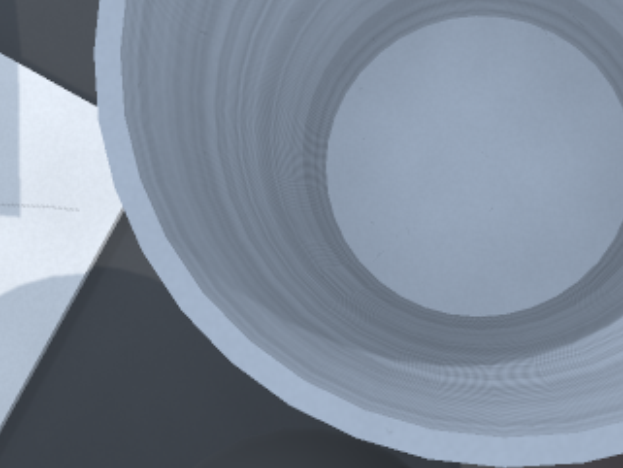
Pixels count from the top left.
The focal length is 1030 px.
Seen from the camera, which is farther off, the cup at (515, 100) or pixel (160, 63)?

cup at (515, 100)

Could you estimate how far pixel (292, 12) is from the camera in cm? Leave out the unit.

16

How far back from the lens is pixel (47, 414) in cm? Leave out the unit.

20

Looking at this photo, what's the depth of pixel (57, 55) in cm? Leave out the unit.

21

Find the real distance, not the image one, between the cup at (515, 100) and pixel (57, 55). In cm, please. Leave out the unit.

9

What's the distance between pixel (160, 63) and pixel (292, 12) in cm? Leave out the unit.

4

